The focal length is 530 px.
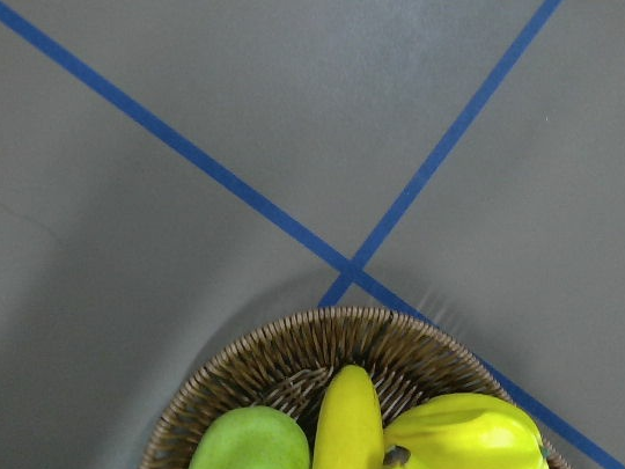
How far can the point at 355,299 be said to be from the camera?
0.35 m

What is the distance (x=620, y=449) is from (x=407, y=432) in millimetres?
198

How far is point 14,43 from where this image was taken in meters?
0.32

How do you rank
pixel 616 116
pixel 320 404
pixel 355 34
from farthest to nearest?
pixel 616 116, pixel 355 34, pixel 320 404

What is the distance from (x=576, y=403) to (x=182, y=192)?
30.2 centimetres

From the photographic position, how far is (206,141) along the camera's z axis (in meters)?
0.33

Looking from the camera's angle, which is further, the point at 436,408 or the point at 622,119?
the point at 622,119

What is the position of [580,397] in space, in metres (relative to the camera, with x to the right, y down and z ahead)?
(0.186, 0.113, 0.367)

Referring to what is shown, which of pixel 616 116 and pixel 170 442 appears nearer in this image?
pixel 170 442

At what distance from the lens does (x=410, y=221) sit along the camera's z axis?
1.152 ft

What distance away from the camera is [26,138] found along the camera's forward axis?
32.1 cm

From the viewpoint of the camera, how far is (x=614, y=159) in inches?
14.52

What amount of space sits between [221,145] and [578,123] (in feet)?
0.80

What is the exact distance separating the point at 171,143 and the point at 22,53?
10.1 cm

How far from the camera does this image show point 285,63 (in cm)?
34.0

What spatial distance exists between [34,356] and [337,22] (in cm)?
27.8

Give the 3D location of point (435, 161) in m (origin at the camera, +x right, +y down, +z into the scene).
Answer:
(0.082, -0.049, 0.353)

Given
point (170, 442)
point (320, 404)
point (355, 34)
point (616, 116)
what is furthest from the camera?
point (616, 116)

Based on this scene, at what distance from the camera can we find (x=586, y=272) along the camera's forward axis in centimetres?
36.7

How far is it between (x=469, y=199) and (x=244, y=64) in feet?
0.56

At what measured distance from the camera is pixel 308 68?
0.34 metres

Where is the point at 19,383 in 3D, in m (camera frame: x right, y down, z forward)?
(-0.173, 0.088, 0.322)

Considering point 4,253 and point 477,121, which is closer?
point 4,253
